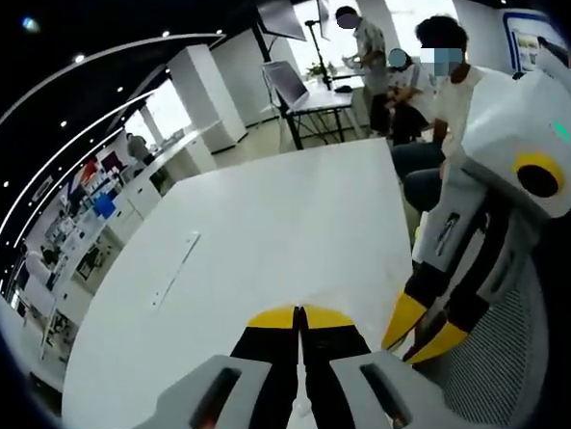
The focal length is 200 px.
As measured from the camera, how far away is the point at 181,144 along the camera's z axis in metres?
2.94

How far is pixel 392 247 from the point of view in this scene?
0.34 m

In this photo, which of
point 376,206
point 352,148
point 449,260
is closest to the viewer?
point 449,260

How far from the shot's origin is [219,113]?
3.74m

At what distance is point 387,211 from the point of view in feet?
1.34

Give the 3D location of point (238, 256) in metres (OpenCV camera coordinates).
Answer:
(-0.114, 0.102, 0.478)

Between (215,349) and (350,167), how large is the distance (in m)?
0.59

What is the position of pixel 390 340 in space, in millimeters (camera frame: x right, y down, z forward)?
(73, 90, 111)

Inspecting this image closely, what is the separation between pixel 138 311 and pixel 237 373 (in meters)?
0.64

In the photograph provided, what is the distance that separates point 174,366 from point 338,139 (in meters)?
2.73

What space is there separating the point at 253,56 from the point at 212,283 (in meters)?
4.91

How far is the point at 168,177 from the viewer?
2971 mm

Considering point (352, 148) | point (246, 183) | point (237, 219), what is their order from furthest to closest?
point (246, 183)
point (352, 148)
point (237, 219)

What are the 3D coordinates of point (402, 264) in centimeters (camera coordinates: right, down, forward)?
(20.4, 8.9, 30.7)

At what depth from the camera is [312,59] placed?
10.514ft

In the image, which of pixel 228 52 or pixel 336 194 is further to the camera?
pixel 228 52

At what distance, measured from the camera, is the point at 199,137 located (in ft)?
9.66

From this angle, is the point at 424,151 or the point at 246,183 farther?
the point at 424,151

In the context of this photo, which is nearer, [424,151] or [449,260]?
[449,260]

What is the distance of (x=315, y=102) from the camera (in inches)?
31.31

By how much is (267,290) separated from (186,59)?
4728 millimetres

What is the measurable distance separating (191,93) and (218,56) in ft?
4.25

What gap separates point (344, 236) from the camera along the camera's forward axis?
0.41 meters
